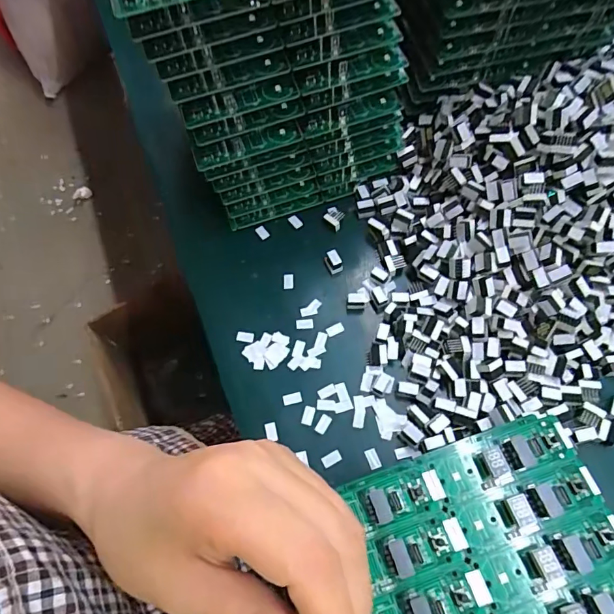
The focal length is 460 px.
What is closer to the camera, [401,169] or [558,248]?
[558,248]

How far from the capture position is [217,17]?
0.722 ft

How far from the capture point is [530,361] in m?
0.27

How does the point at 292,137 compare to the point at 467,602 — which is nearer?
the point at 467,602

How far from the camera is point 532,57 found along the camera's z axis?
0.33m

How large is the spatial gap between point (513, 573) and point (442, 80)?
12.17 inches

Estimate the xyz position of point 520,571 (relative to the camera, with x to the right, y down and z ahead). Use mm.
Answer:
(92, 113, 197)

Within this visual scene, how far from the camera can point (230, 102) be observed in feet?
0.86

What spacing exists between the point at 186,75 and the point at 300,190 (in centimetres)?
11.4

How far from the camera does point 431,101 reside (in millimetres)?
345

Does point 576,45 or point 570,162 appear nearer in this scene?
point 570,162

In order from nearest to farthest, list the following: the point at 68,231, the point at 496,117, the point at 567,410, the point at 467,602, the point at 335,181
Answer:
the point at 467,602, the point at 567,410, the point at 496,117, the point at 335,181, the point at 68,231

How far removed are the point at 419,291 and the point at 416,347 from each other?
0.04m

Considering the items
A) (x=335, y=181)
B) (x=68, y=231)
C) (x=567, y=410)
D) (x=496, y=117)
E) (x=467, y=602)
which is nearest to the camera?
(x=467, y=602)

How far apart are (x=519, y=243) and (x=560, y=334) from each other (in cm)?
5.9

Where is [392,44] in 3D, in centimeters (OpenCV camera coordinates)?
(5.0, -15.5, 27.1)

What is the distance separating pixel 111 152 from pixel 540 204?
1.62 metres

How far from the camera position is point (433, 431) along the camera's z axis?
10.46 inches

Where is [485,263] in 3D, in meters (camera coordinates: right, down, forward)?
(0.111, -0.027, 0.284)

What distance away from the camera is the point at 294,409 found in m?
0.29

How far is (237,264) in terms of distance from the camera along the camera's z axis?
0.33 m

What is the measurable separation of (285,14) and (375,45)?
0.198ft

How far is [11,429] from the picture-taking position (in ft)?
0.80
